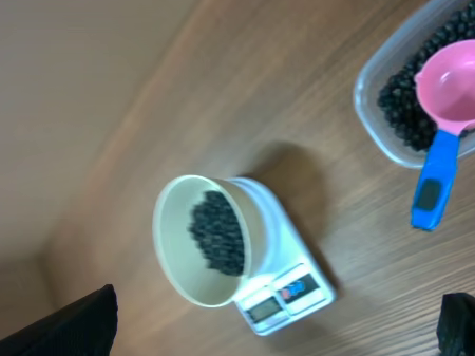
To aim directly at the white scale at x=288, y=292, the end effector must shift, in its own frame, down.
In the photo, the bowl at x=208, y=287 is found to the left of the gripper.
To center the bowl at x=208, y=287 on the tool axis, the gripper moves 104 mm left and 252 mm down.
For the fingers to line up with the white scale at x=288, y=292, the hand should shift 5 mm right.
